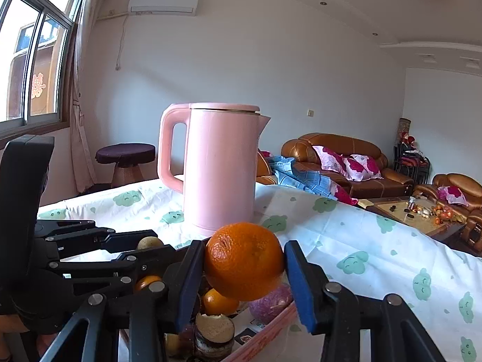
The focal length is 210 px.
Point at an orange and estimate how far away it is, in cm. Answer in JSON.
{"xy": [243, 264], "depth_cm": 10.5}
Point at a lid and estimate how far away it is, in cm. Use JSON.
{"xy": [222, 106], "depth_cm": 30.4}
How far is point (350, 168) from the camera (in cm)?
239.8
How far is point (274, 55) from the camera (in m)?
2.317
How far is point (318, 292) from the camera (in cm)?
7.3
